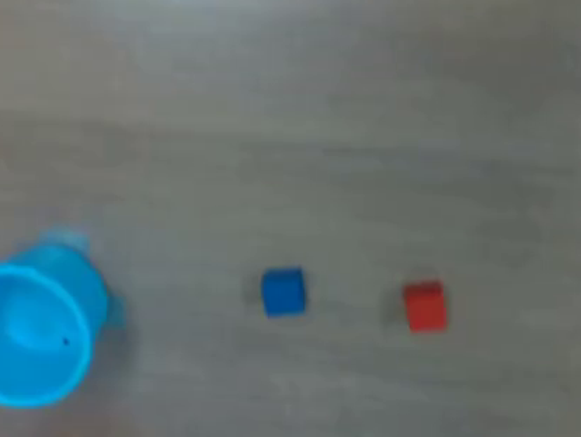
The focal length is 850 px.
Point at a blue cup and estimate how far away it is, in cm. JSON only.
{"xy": [20, 322], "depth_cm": 62.1}
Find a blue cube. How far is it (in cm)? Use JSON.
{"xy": [281, 284], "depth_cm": 57.1}
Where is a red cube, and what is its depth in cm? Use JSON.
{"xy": [425, 298], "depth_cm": 56.9}
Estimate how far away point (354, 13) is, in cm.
53.4
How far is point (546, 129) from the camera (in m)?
0.550
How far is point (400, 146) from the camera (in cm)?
56.1
